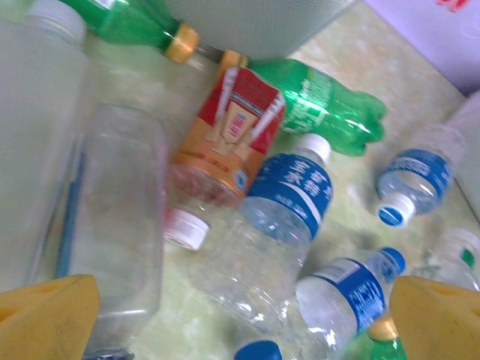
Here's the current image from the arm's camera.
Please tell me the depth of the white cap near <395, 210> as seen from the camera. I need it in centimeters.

29.4cm

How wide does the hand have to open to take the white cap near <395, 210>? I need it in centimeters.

3.1cm

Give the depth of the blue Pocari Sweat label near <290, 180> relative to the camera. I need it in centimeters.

21.3cm

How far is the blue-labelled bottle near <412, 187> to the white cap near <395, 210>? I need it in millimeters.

32mm

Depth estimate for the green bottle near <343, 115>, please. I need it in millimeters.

263mm

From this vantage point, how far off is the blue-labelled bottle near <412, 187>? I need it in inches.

11.9in

